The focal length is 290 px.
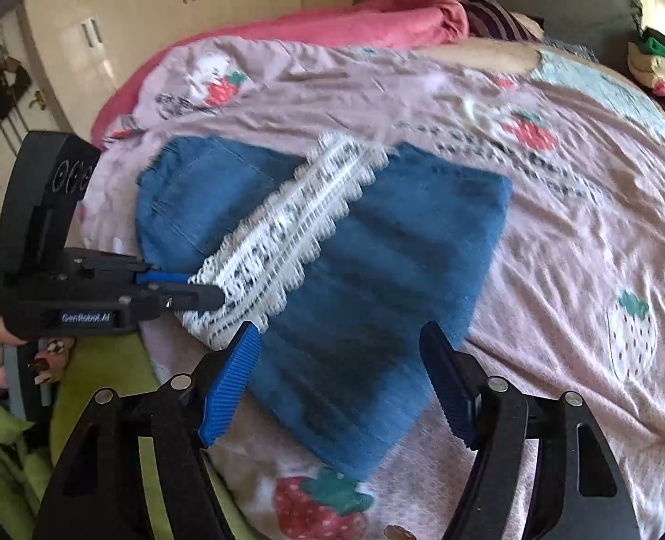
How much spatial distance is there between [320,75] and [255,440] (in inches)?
21.65

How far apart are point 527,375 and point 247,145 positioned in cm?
32.9

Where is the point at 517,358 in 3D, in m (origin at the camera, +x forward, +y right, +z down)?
(0.124, 0.098, 0.049)

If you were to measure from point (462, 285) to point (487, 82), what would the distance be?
0.47 meters

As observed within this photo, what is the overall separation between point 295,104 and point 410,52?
33.9cm

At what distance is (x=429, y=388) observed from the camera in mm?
126

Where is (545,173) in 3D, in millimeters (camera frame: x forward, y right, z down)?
(213, 212, -93)

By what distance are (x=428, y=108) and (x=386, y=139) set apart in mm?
109

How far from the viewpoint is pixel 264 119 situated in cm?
37.9

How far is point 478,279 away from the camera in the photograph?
0.15 m

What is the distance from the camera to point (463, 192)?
7.30 inches

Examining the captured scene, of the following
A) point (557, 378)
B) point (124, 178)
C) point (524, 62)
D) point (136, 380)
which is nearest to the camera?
point (557, 378)

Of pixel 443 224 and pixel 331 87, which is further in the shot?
pixel 331 87

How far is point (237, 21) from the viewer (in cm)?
161.9

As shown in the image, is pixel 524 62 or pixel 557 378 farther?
pixel 524 62

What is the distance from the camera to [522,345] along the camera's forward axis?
5.05 inches

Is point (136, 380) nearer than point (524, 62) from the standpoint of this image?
Yes

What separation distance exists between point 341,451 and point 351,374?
0.04m

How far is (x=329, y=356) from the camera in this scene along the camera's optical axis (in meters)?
0.15

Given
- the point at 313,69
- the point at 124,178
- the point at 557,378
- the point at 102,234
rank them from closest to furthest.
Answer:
1. the point at 557,378
2. the point at 102,234
3. the point at 124,178
4. the point at 313,69

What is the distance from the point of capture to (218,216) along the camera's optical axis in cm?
23.2

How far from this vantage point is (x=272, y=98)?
41.8 centimetres

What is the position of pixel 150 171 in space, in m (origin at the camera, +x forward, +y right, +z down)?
(0.253, -0.201, -0.106)
